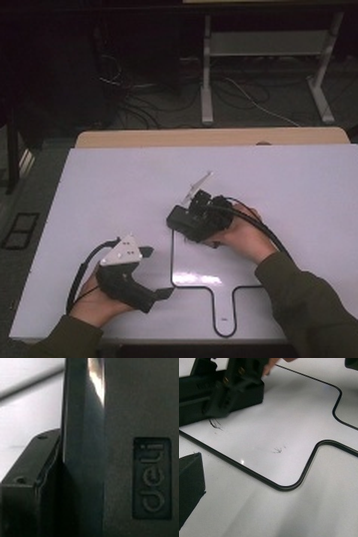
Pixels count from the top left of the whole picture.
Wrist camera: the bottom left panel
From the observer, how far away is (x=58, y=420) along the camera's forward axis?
0.386 ft

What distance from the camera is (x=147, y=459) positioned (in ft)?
0.249

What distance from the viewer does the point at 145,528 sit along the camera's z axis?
0.073 meters

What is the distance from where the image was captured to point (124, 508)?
0.245 ft

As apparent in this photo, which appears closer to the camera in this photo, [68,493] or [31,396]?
[68,493]

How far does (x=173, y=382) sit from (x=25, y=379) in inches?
2.55

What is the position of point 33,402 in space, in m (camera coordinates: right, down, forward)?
(-0.021, -0.017, 0.119)

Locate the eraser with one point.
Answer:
[150,399]

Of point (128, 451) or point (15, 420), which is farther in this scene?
point (15, 420)

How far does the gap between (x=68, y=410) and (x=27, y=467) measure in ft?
0.061

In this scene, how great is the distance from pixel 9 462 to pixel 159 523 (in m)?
0.062

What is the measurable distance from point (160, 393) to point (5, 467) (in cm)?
6.3

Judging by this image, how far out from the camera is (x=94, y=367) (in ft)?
0.266

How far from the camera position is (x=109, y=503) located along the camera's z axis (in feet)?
0.247

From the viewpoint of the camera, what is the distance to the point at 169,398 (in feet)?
0.255

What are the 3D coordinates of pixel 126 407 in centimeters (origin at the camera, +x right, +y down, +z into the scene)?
(0.9, -1.0, 7.9)

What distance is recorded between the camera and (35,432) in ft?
0.385
